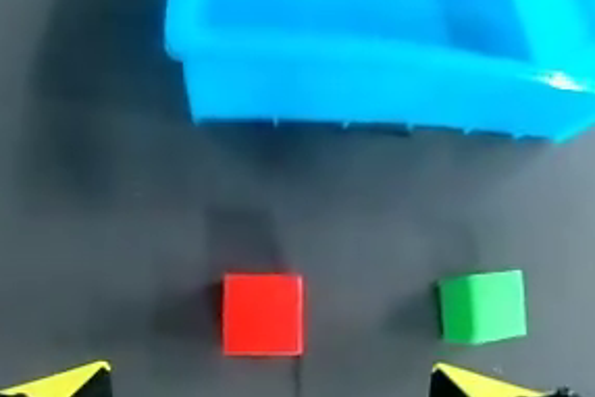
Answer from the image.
**What does the small red cube at <265, 314> measure across (millimeters)? Number only.**
31

**How far off is the blue plastic box at <375, 90> from the small red cube at <265, 314> (millimeters)? Number only.**
100

**In this picture, how far from the camera is the small red cube at <265, 314> (millimeters)? Number only.**
158

